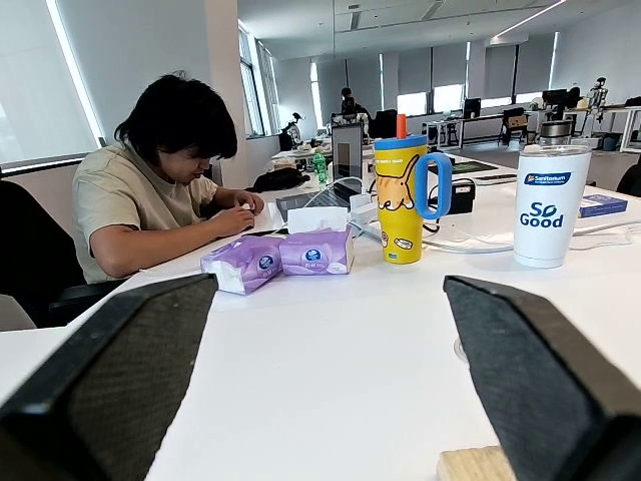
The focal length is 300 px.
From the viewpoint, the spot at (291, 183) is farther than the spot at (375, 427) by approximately 113.5 centimetres.
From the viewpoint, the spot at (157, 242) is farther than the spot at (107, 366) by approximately 61.8 centimetres.
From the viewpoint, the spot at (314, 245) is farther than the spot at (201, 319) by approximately 42.8 centimetres.
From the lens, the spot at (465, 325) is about 8.2 centimetres away.
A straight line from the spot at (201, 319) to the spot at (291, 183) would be 135.8 centimetres long.
